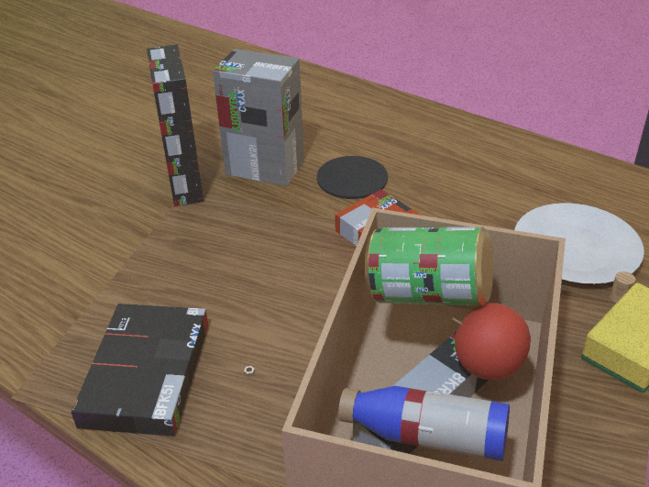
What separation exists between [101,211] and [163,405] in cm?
37.6

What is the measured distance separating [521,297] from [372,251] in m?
0.21

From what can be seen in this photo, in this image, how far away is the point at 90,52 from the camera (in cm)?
141.5

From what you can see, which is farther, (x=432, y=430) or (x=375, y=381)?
(x=375, y=381)

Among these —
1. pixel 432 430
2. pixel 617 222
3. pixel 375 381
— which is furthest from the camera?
pixel 617 222

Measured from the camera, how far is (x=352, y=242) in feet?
3.25

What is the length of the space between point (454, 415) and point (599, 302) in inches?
12.51

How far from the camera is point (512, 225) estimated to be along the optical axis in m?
1.01

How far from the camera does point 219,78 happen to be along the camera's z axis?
1015mm

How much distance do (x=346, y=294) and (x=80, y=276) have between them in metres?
0.37

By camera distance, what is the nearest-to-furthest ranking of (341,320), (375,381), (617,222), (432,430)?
(432,430), (341,320), (375,381), (617,222)

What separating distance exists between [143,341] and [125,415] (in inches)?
3.74

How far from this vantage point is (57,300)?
3.042 feet

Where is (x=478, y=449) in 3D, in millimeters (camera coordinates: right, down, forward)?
(128, 172, 668)

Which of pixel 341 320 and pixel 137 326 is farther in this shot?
pixel 137 326

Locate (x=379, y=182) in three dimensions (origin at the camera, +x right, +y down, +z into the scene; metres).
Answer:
(0.076, -0.084, 1.086)

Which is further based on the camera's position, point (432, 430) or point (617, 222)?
point (617, 222)

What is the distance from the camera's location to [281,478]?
73.8 centimetres

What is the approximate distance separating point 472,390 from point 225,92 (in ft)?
1.62

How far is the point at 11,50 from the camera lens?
142.8cm

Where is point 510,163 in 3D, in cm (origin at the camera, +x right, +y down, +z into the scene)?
(26.0, -11.2, 112.0)

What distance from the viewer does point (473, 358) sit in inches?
28.83

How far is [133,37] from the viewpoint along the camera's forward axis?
1.46m
